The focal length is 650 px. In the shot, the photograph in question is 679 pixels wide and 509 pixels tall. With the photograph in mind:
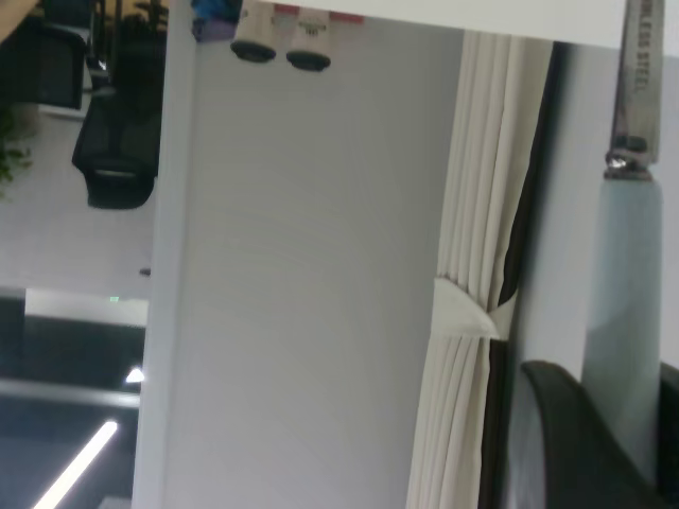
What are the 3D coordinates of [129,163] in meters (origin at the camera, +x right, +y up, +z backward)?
(-0.939, 0.428, -2.832)

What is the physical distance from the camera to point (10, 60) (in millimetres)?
2249

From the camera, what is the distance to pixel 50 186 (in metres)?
4.170

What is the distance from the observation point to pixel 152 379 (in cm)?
140.9

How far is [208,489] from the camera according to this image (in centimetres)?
146.2

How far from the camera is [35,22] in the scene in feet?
7.391

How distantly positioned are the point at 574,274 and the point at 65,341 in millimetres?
4460

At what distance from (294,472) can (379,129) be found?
0.776 meters

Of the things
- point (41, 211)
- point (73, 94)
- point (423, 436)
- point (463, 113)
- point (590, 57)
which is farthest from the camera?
point (41, 211)

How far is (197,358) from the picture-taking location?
141.0 cm

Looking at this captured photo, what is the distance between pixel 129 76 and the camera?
2761 mm

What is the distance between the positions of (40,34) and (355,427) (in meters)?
1.779

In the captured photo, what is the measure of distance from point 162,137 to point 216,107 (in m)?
0.128

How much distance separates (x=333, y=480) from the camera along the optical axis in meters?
1.465

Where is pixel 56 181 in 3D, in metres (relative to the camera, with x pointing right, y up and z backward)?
(-1.842, 0.513, -4.167)

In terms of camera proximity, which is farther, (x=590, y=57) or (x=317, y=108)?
(x=317, y=108)

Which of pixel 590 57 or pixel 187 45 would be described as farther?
pixel 187 45

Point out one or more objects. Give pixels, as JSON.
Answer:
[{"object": "blue spoon", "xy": [629, 286]}]
